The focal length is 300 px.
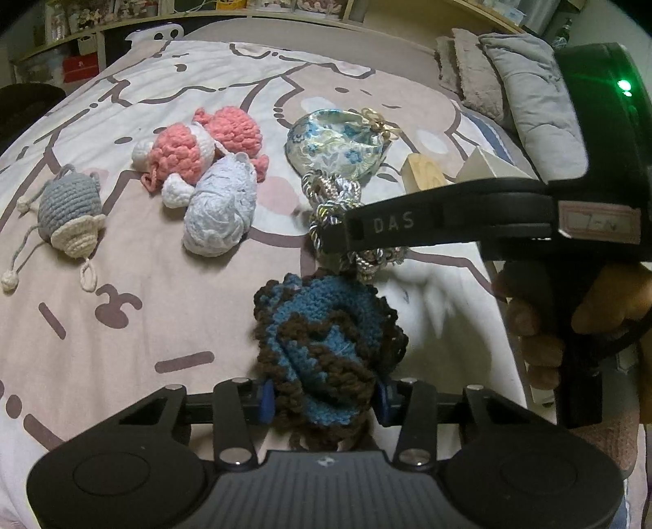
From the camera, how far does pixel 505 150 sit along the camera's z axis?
0.457 meters

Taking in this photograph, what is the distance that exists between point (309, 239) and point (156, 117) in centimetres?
25.2

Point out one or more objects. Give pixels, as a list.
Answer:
- cord [330, 195]

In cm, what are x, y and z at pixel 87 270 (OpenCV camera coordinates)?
(-15.9, -1.8, 15.7)

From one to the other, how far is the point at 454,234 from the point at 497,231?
1.4 cm

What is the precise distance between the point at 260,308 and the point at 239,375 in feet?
0.133

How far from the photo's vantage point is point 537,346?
0.107 meters

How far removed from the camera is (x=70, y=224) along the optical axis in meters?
0.137

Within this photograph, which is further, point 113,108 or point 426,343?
point 113,108

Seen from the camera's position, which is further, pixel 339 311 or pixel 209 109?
pixel 209 109

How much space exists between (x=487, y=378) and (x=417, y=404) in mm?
143

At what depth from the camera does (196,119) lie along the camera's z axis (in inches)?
9.36

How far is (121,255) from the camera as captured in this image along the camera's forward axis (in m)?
0.171

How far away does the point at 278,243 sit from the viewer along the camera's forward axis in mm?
215

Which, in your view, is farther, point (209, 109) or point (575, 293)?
point (209, 109)

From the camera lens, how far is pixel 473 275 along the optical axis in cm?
25.2

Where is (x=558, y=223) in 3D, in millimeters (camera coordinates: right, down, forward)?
(76, -24, 76)

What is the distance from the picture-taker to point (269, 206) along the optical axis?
231 mm
